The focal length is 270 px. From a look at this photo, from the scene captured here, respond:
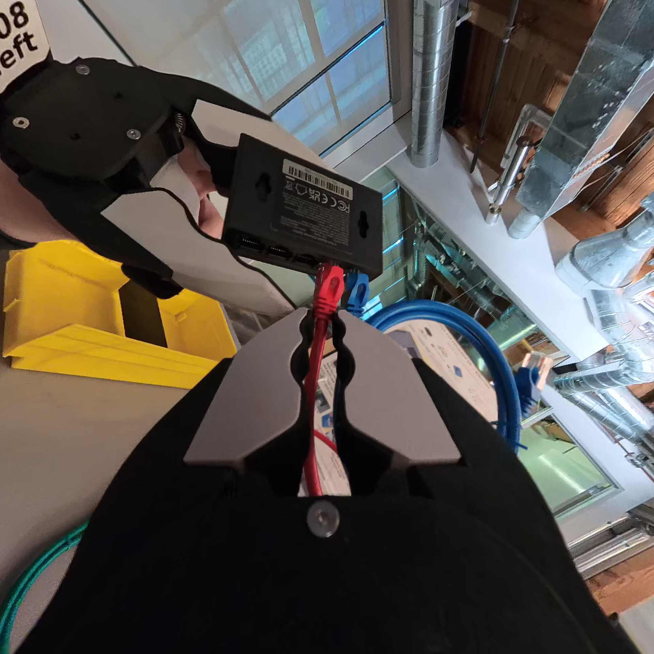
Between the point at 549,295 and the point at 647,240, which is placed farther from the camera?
the point at 549,295

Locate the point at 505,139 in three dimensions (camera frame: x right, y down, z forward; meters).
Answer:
(1.972, -2.070, 3.028)

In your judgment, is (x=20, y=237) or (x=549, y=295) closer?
(x=20, y=237)

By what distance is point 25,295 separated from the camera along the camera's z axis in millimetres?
304

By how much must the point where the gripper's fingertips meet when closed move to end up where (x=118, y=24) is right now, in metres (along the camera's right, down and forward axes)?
(-1.368, -1.982, 1.656)

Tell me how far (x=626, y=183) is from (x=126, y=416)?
3.547 m

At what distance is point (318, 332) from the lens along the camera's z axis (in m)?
0.133

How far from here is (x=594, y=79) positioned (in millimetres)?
1415

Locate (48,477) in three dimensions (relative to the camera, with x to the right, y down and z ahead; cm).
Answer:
(-27.6, 14.9, 27.2)

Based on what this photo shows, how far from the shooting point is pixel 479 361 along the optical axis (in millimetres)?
4341

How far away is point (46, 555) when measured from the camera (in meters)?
0.232

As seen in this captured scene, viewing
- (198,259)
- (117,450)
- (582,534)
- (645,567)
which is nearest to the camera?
(198,259)

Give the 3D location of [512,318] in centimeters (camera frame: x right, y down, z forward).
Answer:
(256.9, -12.1, 380.7)

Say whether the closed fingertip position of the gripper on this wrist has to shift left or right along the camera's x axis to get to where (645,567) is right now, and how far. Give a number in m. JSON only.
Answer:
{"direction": "right", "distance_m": 2.224}

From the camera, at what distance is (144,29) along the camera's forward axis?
1876 millimetres

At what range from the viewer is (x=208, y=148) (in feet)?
0.469

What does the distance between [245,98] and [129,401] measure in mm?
3077

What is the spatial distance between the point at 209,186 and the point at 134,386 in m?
0.367

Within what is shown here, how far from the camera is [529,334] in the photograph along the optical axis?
12.482ft

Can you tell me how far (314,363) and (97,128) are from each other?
14.6 centimetres

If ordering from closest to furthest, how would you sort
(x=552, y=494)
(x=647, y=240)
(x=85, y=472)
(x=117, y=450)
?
1. (x=85, y=472)
2. (x=117, y=450)
3. (x=647, y=240)
4. (x=552, y=494)

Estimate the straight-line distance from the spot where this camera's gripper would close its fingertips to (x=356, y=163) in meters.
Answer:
3.818

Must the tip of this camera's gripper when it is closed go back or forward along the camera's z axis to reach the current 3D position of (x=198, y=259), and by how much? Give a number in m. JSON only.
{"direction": "back", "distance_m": 0.024}

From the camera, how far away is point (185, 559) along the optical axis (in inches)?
1.78

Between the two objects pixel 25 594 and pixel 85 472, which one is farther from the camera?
pixel 85 472

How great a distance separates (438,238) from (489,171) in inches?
41.15

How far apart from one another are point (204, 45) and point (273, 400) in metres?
3.083
